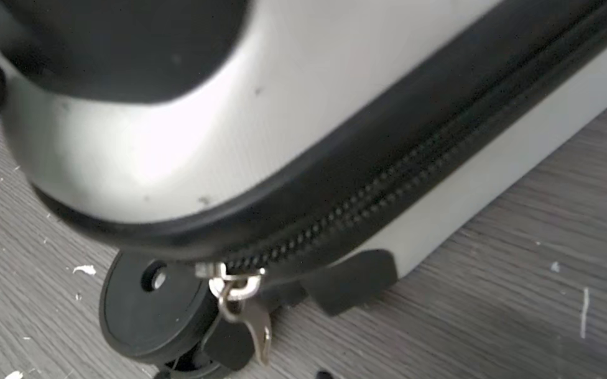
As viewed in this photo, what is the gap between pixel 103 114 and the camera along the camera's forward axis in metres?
0.059

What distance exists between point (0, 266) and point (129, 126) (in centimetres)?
24.9

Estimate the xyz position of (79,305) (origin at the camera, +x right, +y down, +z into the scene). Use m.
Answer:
(-0.121, 0.058, 0.215)

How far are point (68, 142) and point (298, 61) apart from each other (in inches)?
1.52

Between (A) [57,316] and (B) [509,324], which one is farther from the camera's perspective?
(A) [57,316]

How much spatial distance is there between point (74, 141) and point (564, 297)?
0.170 meters

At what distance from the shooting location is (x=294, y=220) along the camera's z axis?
0.076 metres

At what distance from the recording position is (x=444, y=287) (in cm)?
17.6

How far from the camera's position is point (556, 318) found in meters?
0.164

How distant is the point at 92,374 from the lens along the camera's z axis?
0.197 m

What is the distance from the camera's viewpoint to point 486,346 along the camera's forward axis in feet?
0.542

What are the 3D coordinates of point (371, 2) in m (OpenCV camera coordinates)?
(0.009, -0.025, 0.059)

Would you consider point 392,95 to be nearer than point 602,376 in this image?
Yes

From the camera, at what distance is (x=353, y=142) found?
0.232ft

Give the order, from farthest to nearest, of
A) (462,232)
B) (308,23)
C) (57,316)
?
(57,316), (462,232), (308,23)

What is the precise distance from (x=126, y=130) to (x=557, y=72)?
87 millimetres

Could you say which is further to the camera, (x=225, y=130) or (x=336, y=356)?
(x=336, y=356)

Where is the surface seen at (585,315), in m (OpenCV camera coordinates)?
(0.094, 0.039, 0.163)

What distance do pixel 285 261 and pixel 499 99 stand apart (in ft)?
0.170

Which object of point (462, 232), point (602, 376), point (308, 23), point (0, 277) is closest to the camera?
point (308, 23)

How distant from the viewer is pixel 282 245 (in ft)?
0.263

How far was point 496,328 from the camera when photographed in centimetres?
16.7

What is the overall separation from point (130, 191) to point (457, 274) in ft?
0.481
